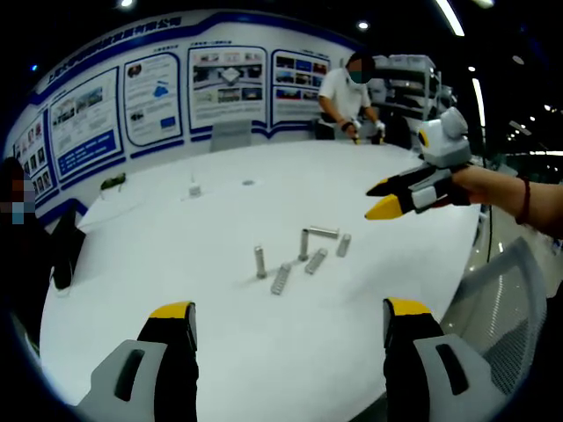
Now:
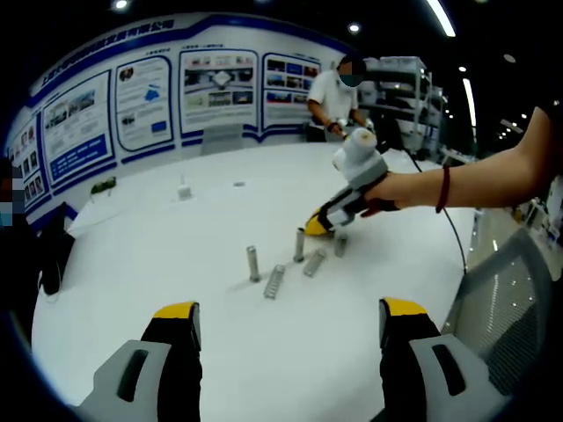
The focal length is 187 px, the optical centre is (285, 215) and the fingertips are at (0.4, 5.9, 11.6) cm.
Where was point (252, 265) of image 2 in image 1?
[258, 263]
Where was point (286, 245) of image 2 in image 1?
[291, 244]
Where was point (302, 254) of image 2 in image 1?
[306, 253]
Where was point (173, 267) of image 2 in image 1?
[182, 264]
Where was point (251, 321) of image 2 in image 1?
[257, 315]
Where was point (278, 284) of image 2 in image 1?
[284, 281]
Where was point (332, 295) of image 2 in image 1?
[334, 293]
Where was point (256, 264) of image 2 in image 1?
[263, 261]
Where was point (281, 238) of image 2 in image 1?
[288, 237]
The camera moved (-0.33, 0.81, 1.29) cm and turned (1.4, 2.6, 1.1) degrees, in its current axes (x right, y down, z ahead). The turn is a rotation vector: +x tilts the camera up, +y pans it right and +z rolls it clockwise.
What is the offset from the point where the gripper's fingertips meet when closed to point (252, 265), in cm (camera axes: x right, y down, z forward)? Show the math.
Same point in image 1: (258, 263)
Lens distortion: small
Corrected for the turn = (258, 263) rotated by (-1.4, -2.6, -1.1) degrees = (250, 269)
Parallax in y = 269 - 265 = 4 px, too small to triangulate
Depth by eye ≈ 23.3 cm
Right of the camera ≈ -4.4 cm
Down from the camera ≈ 6.5 cm
Offset = (right, down, depth) - fingertips = (-4.4, 6.5, 23.3) - (0.4, 5.9, 11.6) = (-4.8, 0.6, 11.7) cm
Between the fingers? no
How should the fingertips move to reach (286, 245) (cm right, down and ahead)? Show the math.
Same point in image 1: (291, 244)
Lens distortion: small
Corrected for the turn = (291, 244) rotated by (-1.4, -2.6, -1.1) degrees = (283, 249)
Parallax in y = 249 - 245 = 4 px, too small to triangulate
Depth by eye ≈ 32.0 cm
Right of the camera = (x - centre x) · depth / focal length = (286 - 285) · 32.0 / 187 = 0.2 cm
Down from the camera = (y - centre y) · depth / focal length = (245 - 215) · 32.0 / 187 = 5.1 cm
Offset = (right, down, depth) - fingertips = (0.2, 5.1, 32.0) - (0.4, 5.9, 11.6) = (-0.2, -0.8, 20.4) cm
Between the fingers? no
